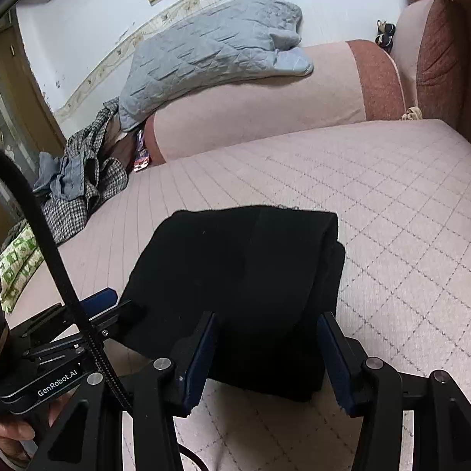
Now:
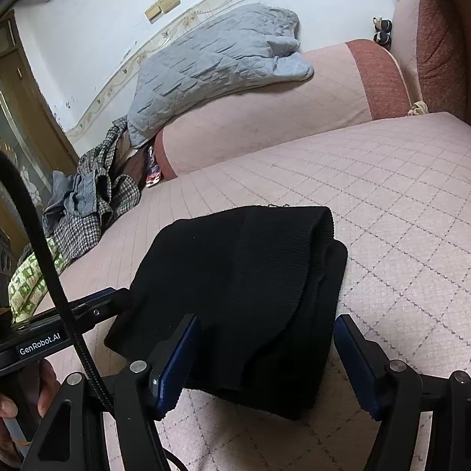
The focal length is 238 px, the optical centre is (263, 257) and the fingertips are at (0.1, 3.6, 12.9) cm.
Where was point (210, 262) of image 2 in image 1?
[218, 254]
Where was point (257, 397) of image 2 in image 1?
[271, 382]
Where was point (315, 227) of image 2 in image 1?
[325, 232]
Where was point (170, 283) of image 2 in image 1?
[175, 273]
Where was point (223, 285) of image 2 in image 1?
[232, 278]
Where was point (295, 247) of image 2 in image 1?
[306, 250]
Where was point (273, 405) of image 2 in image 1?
[285, 389]
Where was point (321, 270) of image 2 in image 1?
[326, 270]
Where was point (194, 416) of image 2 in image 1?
[203, 403]
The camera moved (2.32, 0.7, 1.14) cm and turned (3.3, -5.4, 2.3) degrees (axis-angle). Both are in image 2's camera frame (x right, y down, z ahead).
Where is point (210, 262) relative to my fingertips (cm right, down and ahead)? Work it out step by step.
Same point in image 1: (218, 254)
Lens distortion: small
Without the rotation = (218, 254) rotated by (-3.3, 5.4, -2.3) degrees = (241, 269)
Shift in x = 241 - 210 = 31 px
Pixels from centre = 241 - 263 = -22 px
Depth = (focal length × move right - pixels from centre × move ahead) / shift = (238 × 2.32 - (-22) × 1.14) / 31 = (552.16 - (-25.08)) / 31 = 577.24 / 31 = 18.6 cm
Right of the camera = (x - centre x) × depth / focal length = (210 - 263) × 18.6 / 238 = -4.1 cm
Down from the camera = (y - centre y) × depth / focal length = (262 - 257) × 18.6 / 238 = 0.4 cm
Offset = (right, down, depth) - fingertips = (-4.1, 0.4, 18.6) - (0.1, 3.6, 12.9) = (-4.2, -3.2, 5.7) cm
Would closing now pinch that exact spot? no
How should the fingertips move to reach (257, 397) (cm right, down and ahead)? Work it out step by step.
Same point in image 1: (271, 382)
Lens distortion: large, but it mostly cancels out here
Without the rotation = (271, 382) rotated by (-3.3, 5.4, -2.3) degrees = (300, 400)
Shift in x = 300 - 257 = 43 px
Pixels from centre = 300 - 263 = 37 px
Depth = (focal length × move right - pixels from centre × move ahead) / shift = (238 × 2.32 - 37 × 1.14) / 43 = (552.16 - 42.18) / 43 = 509.98 / 43 = 11.9 cm
Right of the camera ≈ -0.3 cm
Down from the camera ≈ 8.0 cm
Offset = (right, down, depth) - fingertips = (-0.3, 8.0, 11.9) - (0.1, 3.6, 12.9) = (-0.4, 4.4, -1.0) cm
Would closing now pinch that exact spot? no
